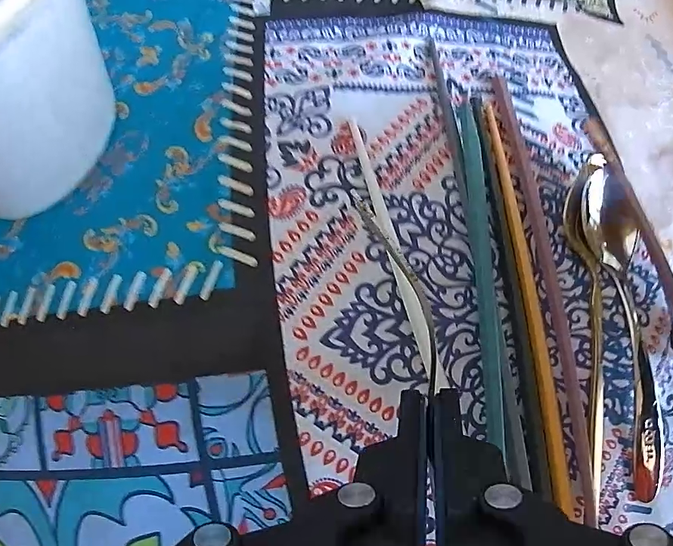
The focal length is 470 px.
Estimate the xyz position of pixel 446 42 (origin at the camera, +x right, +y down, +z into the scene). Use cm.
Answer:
(5.3, -12.2, 21.9)

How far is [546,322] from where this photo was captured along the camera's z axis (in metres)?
0.167

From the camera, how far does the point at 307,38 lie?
0.213m

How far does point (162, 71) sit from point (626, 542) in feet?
0.791

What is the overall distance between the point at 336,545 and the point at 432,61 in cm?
21.4

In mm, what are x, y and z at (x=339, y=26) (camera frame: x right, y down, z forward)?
(-3, -128, 218)

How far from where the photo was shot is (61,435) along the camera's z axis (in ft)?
0.465

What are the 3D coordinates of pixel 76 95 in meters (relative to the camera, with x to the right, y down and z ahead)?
(-0.102, -0.066, 0.148)

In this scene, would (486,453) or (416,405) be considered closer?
(486,453)

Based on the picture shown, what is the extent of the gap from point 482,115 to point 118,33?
0.197m

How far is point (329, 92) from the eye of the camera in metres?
0.198

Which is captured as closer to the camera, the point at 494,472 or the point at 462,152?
the point at 494,472

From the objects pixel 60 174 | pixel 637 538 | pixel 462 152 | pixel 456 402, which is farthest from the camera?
pixel 462 152

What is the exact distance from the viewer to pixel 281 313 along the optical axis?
0.162 m

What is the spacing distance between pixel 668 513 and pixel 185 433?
0.197 meters

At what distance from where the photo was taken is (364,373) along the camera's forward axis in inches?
6.21

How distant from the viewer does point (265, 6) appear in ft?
0.716

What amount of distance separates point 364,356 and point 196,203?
87 mm

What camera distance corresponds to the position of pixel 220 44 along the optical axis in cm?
20.7

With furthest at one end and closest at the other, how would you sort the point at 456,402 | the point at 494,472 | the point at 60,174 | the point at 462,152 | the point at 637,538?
1. the point at 462,152
2. the point at 60,174
3. the point at 456,402
4. the point at 494,472
5. the point at 637,538

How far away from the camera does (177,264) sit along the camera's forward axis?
167 mm

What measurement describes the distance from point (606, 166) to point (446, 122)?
0.075 metres

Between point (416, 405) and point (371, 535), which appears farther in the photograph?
point (416, 405)
